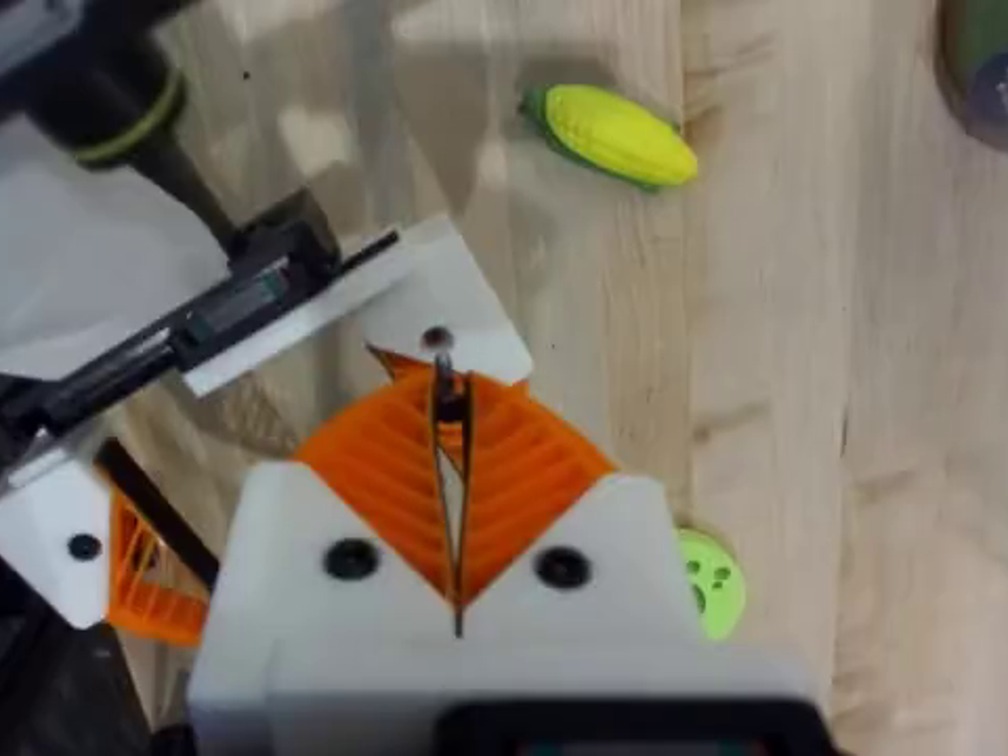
- the yellow corn vegetable located at 603,129 span across: 34 mm.
- the yellow corn vegetable located at 603,129 maximum length: 90 mm.
- the yellow corn vegetable located at 603,129 depth from viewpoint: 352 mm.
